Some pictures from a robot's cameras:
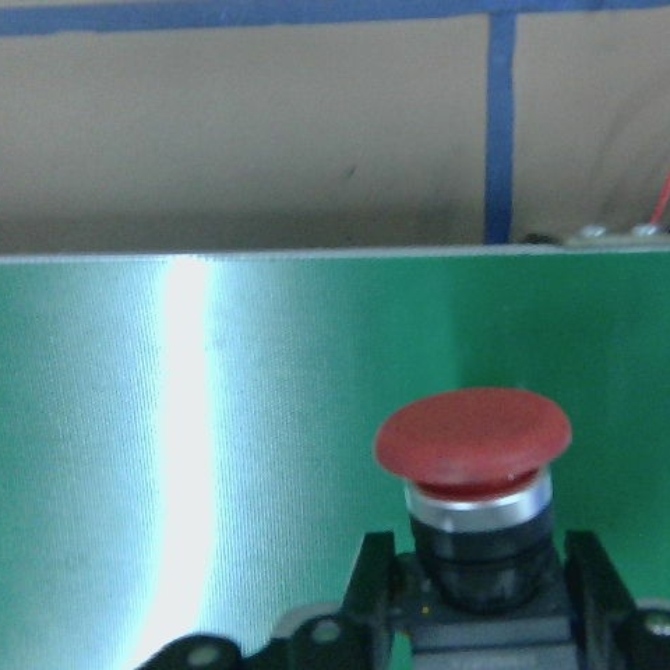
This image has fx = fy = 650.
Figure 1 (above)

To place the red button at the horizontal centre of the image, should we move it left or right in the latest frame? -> left
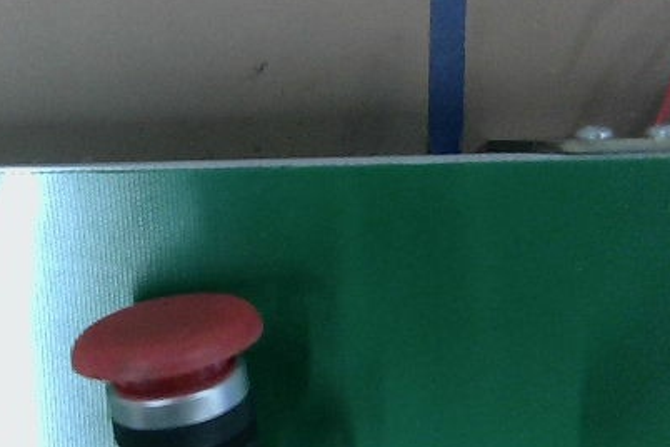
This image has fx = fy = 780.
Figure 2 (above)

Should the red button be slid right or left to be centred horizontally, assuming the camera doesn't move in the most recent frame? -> right
